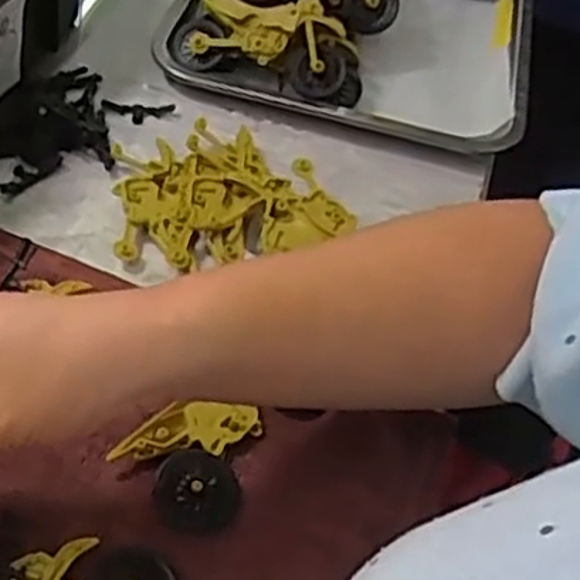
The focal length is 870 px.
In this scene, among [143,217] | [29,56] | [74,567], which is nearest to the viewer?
[74,567]

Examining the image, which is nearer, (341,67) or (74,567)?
(74,567)

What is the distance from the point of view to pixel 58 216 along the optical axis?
517mm

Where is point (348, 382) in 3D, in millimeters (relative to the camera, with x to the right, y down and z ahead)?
(23, 38, 362)

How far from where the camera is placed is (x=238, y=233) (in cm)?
51.0

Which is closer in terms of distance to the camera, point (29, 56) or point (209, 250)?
point (209, 250)

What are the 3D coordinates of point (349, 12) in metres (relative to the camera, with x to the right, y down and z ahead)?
(0.041, -0.203, 0.659)

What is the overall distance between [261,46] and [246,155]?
0.346 ft

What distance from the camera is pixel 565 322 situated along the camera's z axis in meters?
0.348

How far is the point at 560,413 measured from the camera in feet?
1.187

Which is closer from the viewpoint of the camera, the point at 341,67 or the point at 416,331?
the point at 416,331

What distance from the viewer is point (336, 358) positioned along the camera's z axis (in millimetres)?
353

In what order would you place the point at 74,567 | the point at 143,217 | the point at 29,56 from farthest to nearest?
the point at 29,56
the point at 143,217
the point at 74,567

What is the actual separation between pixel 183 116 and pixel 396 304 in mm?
299

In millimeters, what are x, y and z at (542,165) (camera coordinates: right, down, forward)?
(283, -141, 1051)

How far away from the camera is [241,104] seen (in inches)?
23.94

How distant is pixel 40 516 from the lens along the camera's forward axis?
14.50 inches

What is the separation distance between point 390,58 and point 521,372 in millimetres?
370

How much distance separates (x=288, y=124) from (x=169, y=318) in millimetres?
327

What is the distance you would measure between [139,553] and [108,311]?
125 millimetres

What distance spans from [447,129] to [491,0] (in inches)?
7.97

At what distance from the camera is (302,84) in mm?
611

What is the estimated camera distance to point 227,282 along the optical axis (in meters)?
0.326
